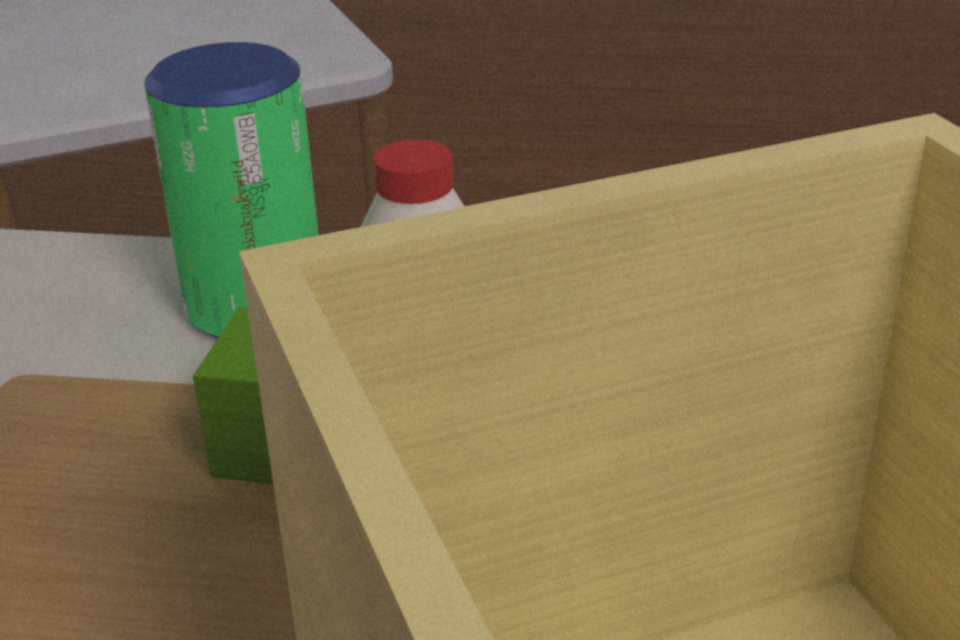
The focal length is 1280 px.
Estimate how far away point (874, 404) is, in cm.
39.9
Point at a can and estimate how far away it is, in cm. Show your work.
Location: (229, 166)
Endpoints: (164, 199), (311, 173)
Apparent span = sqrt((311 - 164)^2 + (199 - 173)^2) = 149 px
Physical span ≈ 6.4 cm
Distance = focal length * physical span / apparent span = 1280 * 6.4 / 149 = 55.0 cm
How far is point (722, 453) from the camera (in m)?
0.386
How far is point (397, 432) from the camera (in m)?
0.336
